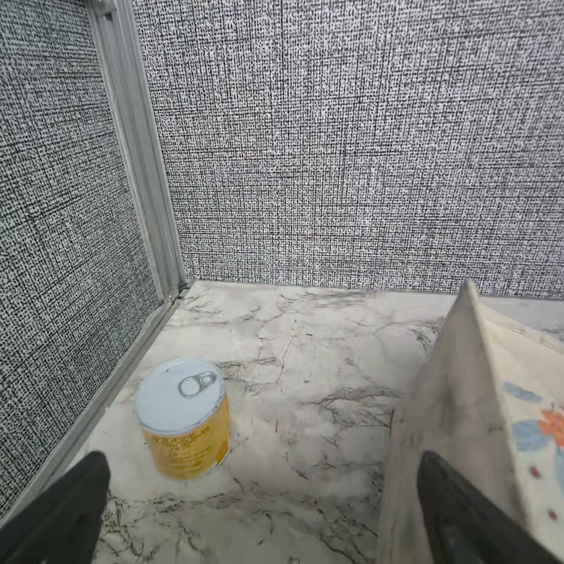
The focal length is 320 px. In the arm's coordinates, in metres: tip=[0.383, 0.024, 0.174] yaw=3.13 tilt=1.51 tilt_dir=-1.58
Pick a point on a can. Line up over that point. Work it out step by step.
Can: at (185, 426)
Going straight down, the gripper lands: below the picture
Offset right in the picture ≈ -0.057 m
Offset up in the picture ≈ 0.096 m
Picture right, in the arm's axes = (cos(yaw), sin(yaw)) = (cos(3.13), sin(3.13)) = (-1.000, 0.012)
Picture up, in the arm's axes = (-sin(yaw), cos(yaw)) = (-0.012, -1.000)
Move = offset right · picture right + offset up · picture up = -0.057 · (-1.000, 0.012) + 0.096 · (-0.012, -1.000) = (0.056, -0.097) m
New position = tip + move = (0.383, 0.024) + (0.056, -0.097) = (0.439, -0.073) m
Length of the move = √(0.056² + (-0.097)²) = 0.112 m
Lined up before the move (within 0.02 m)? 0.112 ≥ 0.02, so no
